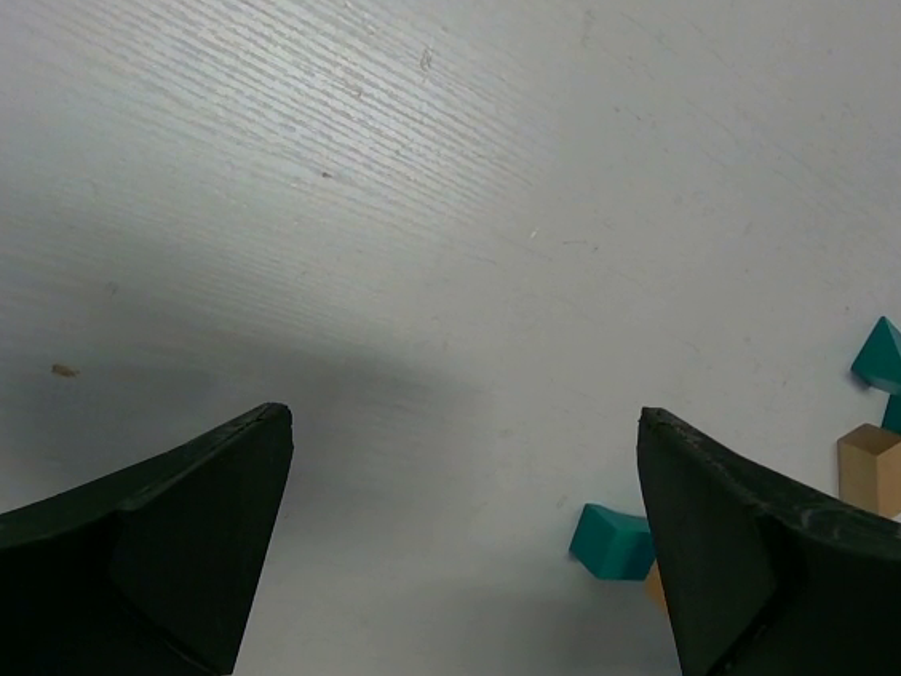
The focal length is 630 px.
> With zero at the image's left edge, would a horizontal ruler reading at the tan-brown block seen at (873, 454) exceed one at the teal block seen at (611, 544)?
yes
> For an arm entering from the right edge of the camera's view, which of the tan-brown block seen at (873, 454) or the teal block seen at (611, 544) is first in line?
the tan-brown block
